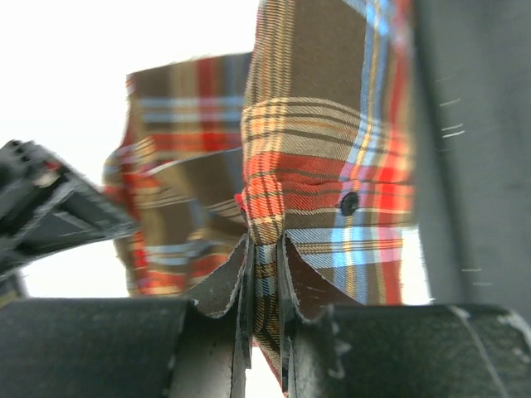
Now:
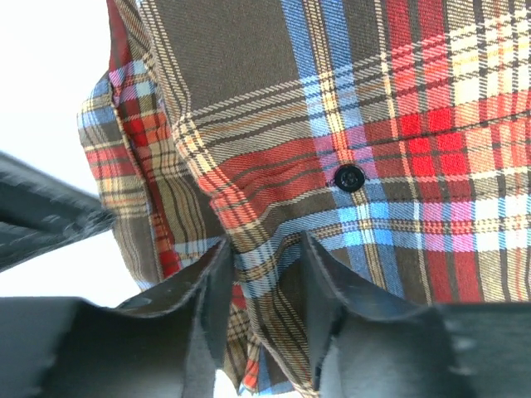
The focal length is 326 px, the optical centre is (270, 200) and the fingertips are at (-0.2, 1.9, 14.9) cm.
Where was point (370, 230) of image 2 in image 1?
[351, 252]
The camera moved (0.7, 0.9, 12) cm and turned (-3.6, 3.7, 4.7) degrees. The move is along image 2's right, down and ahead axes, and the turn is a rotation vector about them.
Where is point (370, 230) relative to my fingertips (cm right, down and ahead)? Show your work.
Same point in image 1: (351, 252)
Lens distortion: small
With the camera's turn undone = (351, 252) rotated by (3.6, -3.7, -4.7) degrees = (332, 225)
Parallax in x = 332 - 370 = -38 px
Pixels from centre = 332 - 270 = 62 px
Depth = (focal length × move right - pixels from centre × move ahead) / parallax = (326 × 0.7 - 62 × 12) / (-38) = (228.2 - 744) / (-38) = -515.8 / (-38) = 13.6 cm
Right of the camera = (x - centre x) × depth / focal length = (370 - 270) × 13.6 / 326 = 4.2 cm
Down from the camera = (y - centre y) × depth / focal length = (230 - 200) × 13.6 / 326 = 1.3 cm
From the fingertips = (right, down, depth) - fingertips = (4.2, 1.3, 13.6) - (-0.2, 1.9, 14.9) = (4.4, -0.6, -1.3) cm
Between the fingers? maybe
